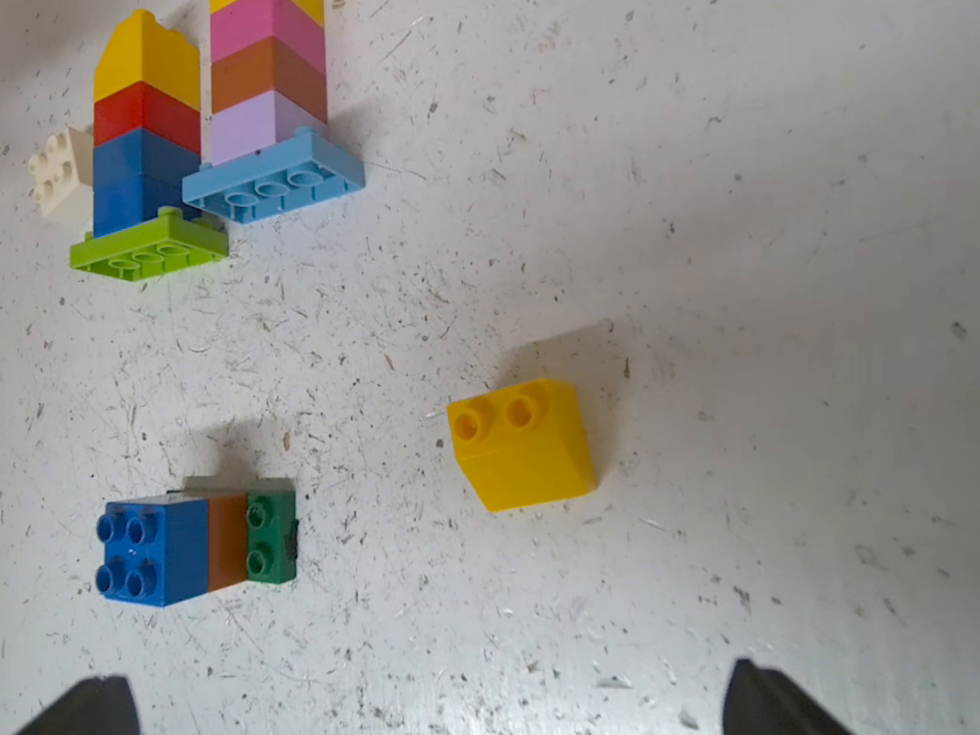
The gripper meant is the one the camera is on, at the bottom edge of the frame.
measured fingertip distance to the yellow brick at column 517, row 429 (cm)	8.5
